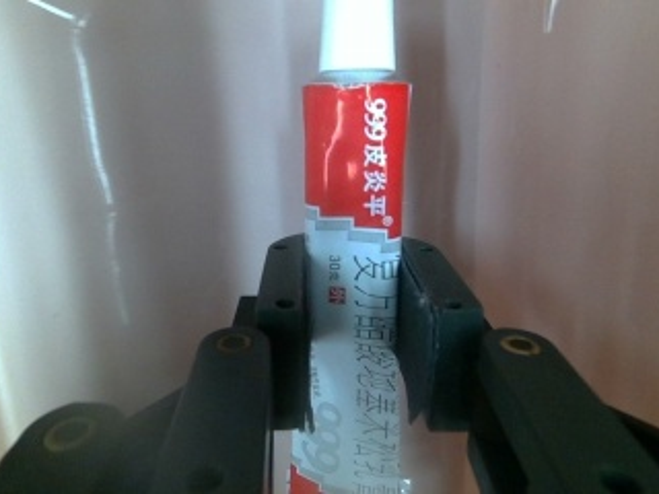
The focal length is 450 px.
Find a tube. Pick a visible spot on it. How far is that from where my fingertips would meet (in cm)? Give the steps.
Where the fingertips would meet: pixel (345, 272), depth ≈ 11.2 cm
Tube: pixel (344, 447), depth ≈ 9.4 cm
Ahead = object depth - fingertip depth = 9.4 - 11.2 = -1.8 cm
Right of the fingertips ≈ -0.1 cm
Down from the fingertips ≈ 3.6 cm
Distance = sqrt(ahead^2 + right^2 + down^2) = sqrt((-1.8)^2 + (-0.1)^2 + 3.6^2) = 4.0 cm
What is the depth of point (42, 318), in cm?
12.9
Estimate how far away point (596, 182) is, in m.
0.122
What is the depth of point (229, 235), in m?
0.124
